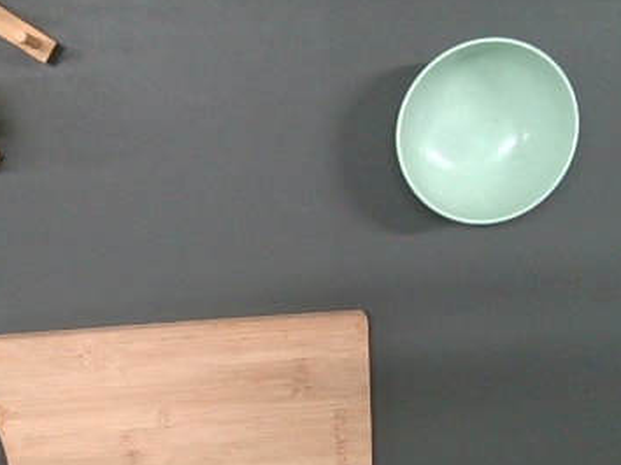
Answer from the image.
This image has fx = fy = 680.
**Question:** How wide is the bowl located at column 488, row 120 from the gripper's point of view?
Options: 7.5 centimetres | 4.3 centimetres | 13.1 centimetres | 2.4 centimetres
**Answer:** 13.1 centimetres

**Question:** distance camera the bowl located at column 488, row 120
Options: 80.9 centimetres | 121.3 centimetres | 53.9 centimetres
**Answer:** 53.9 centimetres

